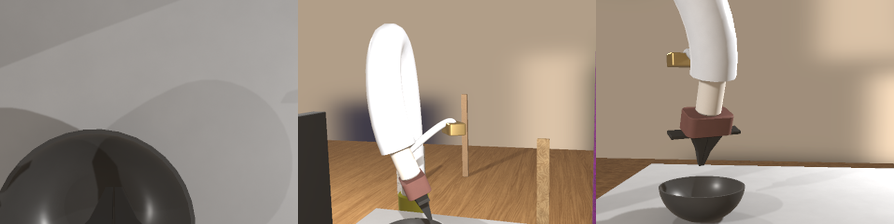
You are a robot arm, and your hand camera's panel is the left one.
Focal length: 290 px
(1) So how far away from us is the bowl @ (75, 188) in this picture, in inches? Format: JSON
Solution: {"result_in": 9.2}
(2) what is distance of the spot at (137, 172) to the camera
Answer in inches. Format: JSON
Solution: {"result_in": 9.2}
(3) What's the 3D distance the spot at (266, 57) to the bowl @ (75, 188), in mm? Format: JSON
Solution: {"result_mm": 195}
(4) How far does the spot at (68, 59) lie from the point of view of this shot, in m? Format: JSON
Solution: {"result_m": 0.232}
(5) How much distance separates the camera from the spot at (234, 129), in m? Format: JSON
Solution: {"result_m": 0.256}
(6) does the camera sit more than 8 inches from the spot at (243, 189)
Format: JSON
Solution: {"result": true}
